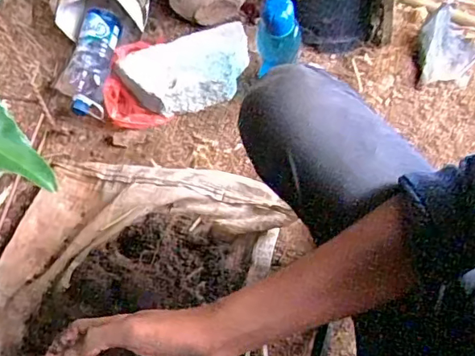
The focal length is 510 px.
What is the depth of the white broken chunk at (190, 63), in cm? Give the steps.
Edges: (121, 80), (248, 40)
Physical size ≈ 26.8 cm
Apparent size = √((248 − 121)² + (80 − 40)²) = 133 px
Depth = focal length × physical size ÷ apparent size = 510 × 26.8 ÷ 133 = 102.8 cm
